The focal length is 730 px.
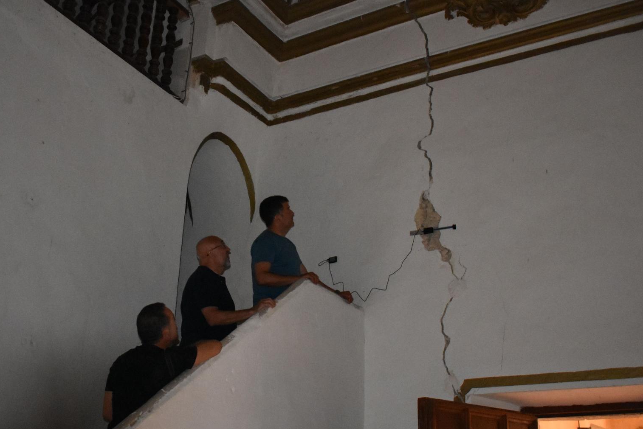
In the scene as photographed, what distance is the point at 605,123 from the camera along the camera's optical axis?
4.94m

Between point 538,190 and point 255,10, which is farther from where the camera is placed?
point 255,10

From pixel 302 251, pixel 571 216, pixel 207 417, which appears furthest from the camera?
pixel 302 251

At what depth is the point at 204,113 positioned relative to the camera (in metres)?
5.75

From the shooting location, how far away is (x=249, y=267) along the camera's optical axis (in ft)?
19.6

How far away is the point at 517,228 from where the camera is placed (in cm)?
497

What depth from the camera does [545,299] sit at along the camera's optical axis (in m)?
4.69

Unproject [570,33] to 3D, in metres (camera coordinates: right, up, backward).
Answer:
(1.79, 1.30, -5.30)

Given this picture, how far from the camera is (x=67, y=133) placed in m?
4.46

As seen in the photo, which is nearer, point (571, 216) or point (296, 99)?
point (571, 216)

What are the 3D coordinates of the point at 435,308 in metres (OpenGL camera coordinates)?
(0.78, -0.64, -5.01)

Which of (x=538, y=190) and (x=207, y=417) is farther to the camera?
(x=538, y=190)

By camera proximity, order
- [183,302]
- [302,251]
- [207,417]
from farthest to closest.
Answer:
1. [302,251]
2. [183,302]
3. [207,417]

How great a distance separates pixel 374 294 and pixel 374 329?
0.26 meters

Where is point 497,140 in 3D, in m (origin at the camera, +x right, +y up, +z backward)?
(1.26, 0.53, -5.28)

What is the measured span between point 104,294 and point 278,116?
8.16 ft

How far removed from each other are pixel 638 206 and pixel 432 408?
185 cm

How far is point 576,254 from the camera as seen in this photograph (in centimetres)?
472

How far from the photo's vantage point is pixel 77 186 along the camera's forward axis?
14.6 feet

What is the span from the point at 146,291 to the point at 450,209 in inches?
86.8

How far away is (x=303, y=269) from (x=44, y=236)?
1725mm

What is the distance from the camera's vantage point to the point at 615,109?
4944 millimetres

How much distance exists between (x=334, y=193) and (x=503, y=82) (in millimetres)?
1525
